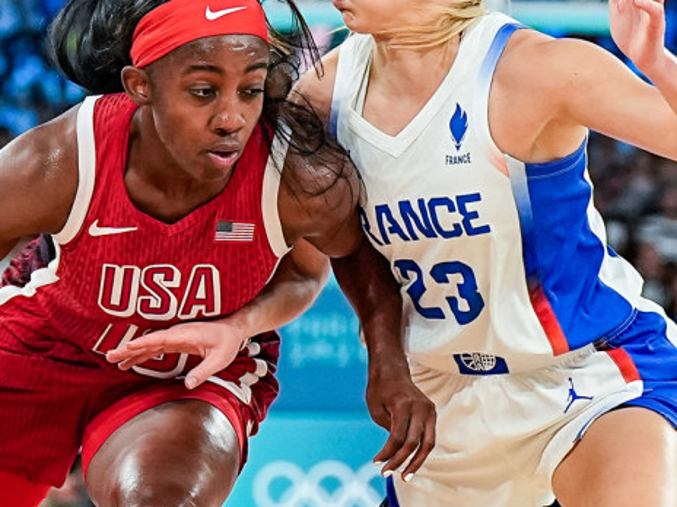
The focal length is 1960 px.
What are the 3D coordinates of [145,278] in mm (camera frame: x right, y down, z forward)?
(-382, 50, 3864)

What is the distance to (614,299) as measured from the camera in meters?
4.05

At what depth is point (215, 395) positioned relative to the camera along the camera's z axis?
13.4 ft

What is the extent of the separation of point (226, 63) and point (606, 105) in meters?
0.72

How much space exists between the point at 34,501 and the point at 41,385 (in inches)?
10.8

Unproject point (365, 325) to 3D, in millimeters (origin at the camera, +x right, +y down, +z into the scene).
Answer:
(55, 149, 4056)

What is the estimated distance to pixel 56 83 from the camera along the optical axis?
16.0 metres

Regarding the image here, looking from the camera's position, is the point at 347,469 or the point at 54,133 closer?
the point at 54,133

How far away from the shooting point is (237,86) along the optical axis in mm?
3676

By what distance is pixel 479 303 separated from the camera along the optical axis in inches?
156

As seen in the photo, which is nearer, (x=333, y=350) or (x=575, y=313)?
(x=575, y=313)

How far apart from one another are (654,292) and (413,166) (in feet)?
35.2

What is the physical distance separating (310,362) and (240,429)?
742 centimetres

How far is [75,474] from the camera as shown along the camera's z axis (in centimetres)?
1180

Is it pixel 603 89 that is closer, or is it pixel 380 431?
pixel 603 89

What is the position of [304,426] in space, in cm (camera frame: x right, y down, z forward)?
(-19, 96, 1088)

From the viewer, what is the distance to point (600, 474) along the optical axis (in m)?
3.74

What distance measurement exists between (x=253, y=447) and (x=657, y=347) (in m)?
6.94

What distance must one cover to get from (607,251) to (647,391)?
36 cm

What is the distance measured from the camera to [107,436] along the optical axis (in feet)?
13.1

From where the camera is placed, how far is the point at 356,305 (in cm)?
407
